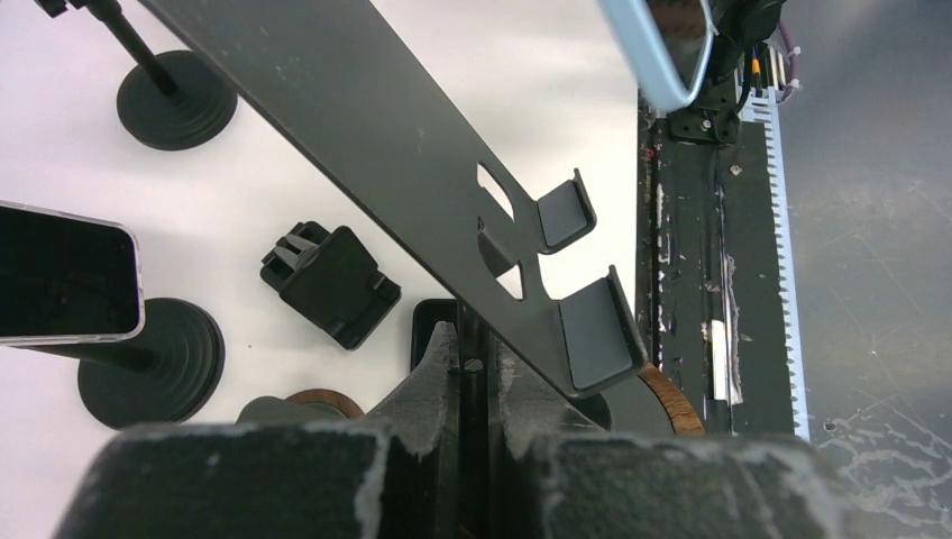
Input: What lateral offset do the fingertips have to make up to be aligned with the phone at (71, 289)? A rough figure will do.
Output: Around 231 mm to the left.
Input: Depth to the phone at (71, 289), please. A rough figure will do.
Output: Looks like 272 mm.
